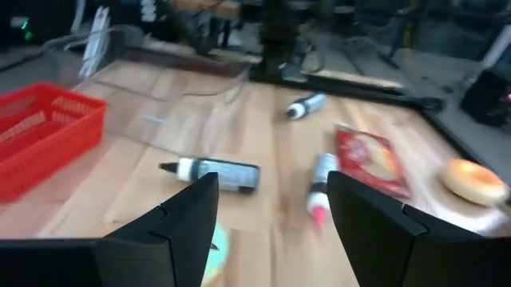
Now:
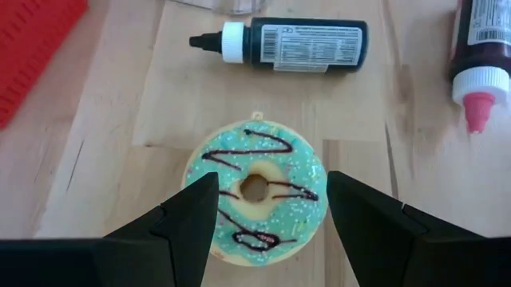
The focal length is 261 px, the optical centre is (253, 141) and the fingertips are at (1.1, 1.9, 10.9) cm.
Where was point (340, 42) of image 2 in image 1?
[244, 174]
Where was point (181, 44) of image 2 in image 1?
[154, 166]
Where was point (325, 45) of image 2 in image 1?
[235, 175]
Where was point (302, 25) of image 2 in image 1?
[223, 163]
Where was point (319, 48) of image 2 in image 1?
[232, 176]
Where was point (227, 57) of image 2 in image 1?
[180, 176]
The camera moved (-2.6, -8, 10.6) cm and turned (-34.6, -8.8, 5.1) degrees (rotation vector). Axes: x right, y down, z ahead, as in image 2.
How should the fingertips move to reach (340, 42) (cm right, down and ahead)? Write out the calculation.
Match in image 1: (244, 174)
Lens distortion: small
Corrected for the turn = (244, 174) rotated by (34.6, 8.8, -5.1) degrees = (282, 4)
Disparity in x = 282 - 340 = -58 px
Pixels from centre = 282 - 253 = 29 px
Depth = (focal length * move right - pixels from centre * move ahead) / disparity = (261 * (-2.6) - 29 * 10.6) / (-58) = (-678.6 - 307.4) / (-58) = -986 / (-58) = 17.0 cm
Right of the camera = (x - centre x) * depth / focal length = (340 - 253) * 17.0 / 261 = 5.7 cm
Down from the camera = (y - centre y) * depth / focal length = (42 - 141) * 17.0 / 261 = -6.4 cm
From the fingertips = (right, down, depth) - fingertips = (5.7, -6.4, 17.0) - (1.1, 1.9, 10.9) = (4.6, -8.3, 6.1) cm
Between the fingers? no
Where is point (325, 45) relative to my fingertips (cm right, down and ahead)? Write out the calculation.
Match in image 1: (235, 175)
Lens distortion: small
Corrected for the turn = (235, 175) rotated by (34.6, 8.8, -5.1) degrees = (272, 7)
Disparity in x = 272 - 325 = -53 px
Pixels from centre = 272 - 253 = 19 px
Depth = (focal length * move right - pixels from centre * move ahead) / disparity = (261 * (-2.6) - 19 * 10.6) / (-53) = (-678.6 - 201.4) / (-53) = -880 / (-53) = 16.6 cm
Right of the camera = (x - centre x) * depth / focal length = (325 - 253) * 16.6 / 261 = 4.6 cm
Down from the camera = (y - centre y) * depth / focal length = (45 - 141) * 16.6 / 261 = -6.1 cm
From the fingertips = (right, down, depth) - fingertips = (4.6, -6.1, 16.6) - (1.1, 1.9, 10.9) = (3.5, -8.0, 5.7) cm
Between the fingers? no
